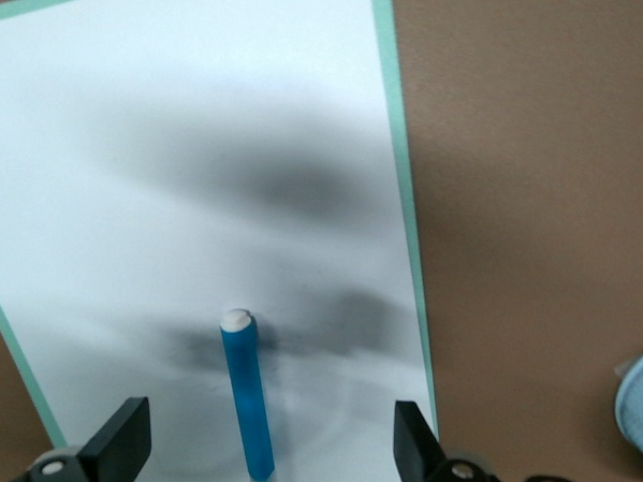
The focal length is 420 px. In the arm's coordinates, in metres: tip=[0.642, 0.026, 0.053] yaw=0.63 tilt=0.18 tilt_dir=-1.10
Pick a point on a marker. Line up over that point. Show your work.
Marker: pixel (246, 396)
Where the gripper would land: (284, 342)
Offset right in the image ~ -0.018 m
Offset up in the image ~ -0.024 m
Image right, in the arm's axes = (cos(yaw), sin(yaw)) = (cos(0.63), sin(0.63)) = (0.808, 0.589)
Image up, in the arm's axes = (-sin(yaw), cos(yaw)) = (-0.589, 0.808)
Move = offset right * image right + offset up * image up = -0.018 * (0.808, 0.589) + (-0.024) * (-0.589, 0.808) = (0.000, -0.030) m
Goal = tip + move = (0.642, 0.026) + (0.000, -0.030) = (0.642, -0.004) m
Distance to move = sqrt(0.000**2 + (-0.030)**2) = 0.030 m
Already lined up (within 0.02 m)? 0.030 >= 0.02, so no
